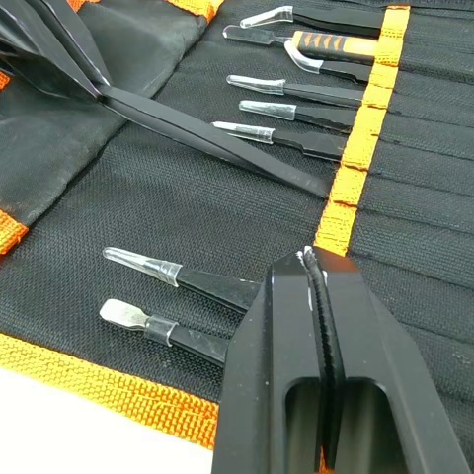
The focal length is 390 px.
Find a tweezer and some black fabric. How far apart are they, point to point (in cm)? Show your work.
Tweezer: at (317, 145), depth ≈ 13.7 cm
Black fabric: at (57, 133), depth ≈ 13.6 cm
Difference across the image ≈ 9.3 cm
Depth difference = 13.7 − 13.6 = 0.1 cm
Straight-line distance = √(difference across the image² + depth difference²) = √(9.3² + 0.1²) = 9.3 cm
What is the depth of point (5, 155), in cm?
12.9
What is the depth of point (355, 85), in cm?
15.8
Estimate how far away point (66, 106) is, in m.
0.143
